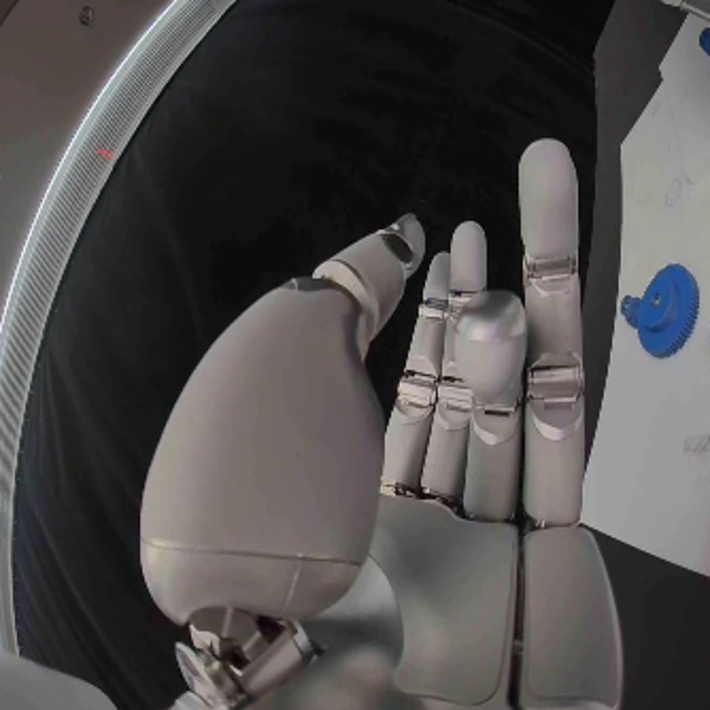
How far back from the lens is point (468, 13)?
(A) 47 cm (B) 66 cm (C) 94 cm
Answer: (B)
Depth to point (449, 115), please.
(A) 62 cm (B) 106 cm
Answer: (A)
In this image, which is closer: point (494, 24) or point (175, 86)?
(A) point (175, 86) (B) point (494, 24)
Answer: (B)
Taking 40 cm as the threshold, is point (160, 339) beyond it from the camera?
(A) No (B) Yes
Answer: (B)
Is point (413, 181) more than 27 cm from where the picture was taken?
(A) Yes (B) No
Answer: (A)
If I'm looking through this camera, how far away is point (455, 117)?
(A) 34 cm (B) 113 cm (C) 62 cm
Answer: (C)
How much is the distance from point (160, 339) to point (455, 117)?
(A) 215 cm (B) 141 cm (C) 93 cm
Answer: (C)
